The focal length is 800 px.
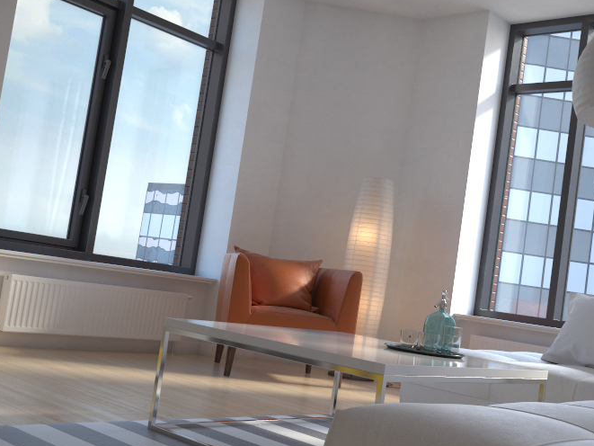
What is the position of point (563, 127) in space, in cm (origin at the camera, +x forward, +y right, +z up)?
(616, 209, 75)

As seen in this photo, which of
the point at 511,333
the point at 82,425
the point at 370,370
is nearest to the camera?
the point at 370,370

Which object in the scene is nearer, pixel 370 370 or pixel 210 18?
pixel 370 370

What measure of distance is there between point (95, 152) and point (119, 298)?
108 centimetres

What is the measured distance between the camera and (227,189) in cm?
631

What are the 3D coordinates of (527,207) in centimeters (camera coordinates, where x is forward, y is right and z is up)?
(628, 183, 12)

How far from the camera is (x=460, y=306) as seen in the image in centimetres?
617

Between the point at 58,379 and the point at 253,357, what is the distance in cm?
255

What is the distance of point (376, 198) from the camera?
6.08 meters

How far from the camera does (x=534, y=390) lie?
11.7 feet

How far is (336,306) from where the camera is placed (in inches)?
211

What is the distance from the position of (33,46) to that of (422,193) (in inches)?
122

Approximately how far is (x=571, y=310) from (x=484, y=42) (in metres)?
2.71

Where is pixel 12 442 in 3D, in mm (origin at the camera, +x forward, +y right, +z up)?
(2584, -913, -706)

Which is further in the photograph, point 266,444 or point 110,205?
point 110,205

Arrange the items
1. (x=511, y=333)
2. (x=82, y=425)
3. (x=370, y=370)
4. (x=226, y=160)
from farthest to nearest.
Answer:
(x=226, y=160) > (x=511, y=333) > (x=82, y=425) > (x=370, y=370)

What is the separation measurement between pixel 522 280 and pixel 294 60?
2.57 m

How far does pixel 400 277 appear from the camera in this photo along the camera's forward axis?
21.1ft

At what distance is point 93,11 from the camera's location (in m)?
5.79

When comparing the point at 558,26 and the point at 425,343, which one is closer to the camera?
the point at 425,343

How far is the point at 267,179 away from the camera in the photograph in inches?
255

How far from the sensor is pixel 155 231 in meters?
6.29

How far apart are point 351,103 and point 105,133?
6.73 feet
